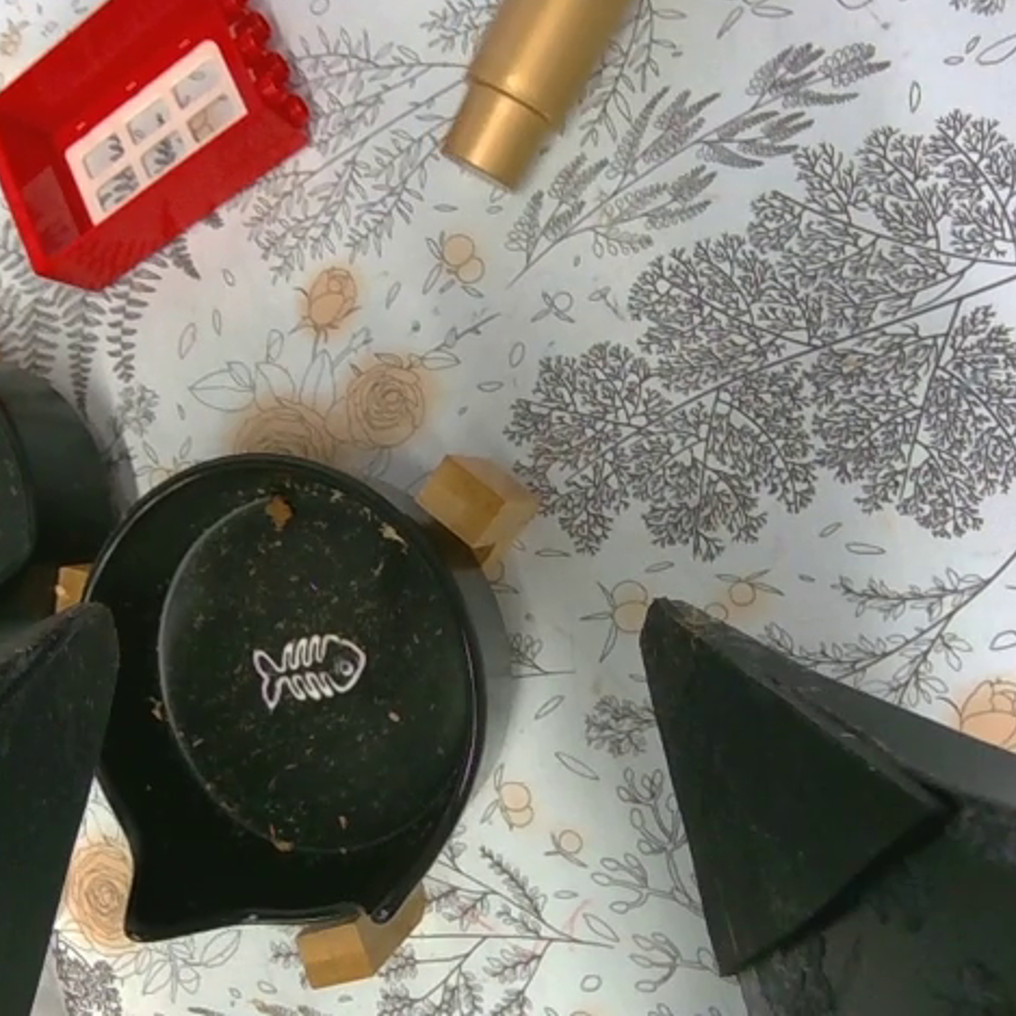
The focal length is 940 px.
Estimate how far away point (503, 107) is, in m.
0.254
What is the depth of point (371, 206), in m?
0.299
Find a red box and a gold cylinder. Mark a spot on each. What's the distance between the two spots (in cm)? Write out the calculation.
Red box: at (161, 100), depth ≈ 32.5 cm
Gold cylinder: at (549, 31), depth ≈ 24.8 cm
Offset in the image plane ≈ 12.2 cm
Depth offset = 32.5 - 24.8 = 7.7 cm
Straight-line distance = sqrt(offset in the image plane^2 + depth offset^2) = sqrt(12.2^2 + 7.7^2) = 14.4 cm
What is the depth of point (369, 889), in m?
0.250
